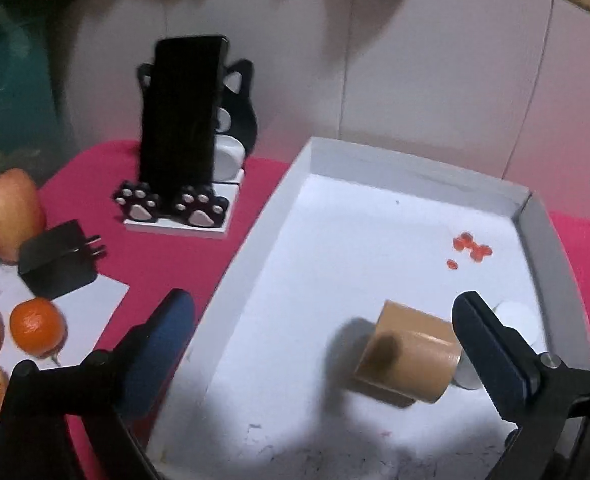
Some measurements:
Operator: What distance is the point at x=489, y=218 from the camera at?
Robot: 28.3 centimetres
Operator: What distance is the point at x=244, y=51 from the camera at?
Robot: 26.2 centimetres
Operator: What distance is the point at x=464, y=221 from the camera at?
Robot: 27.9 centimetres
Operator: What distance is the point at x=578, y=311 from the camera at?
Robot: 15.7 centimetres
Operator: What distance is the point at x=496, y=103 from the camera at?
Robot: 23.9 centimetres
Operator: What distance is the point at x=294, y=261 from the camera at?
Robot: 24.3 centimetres
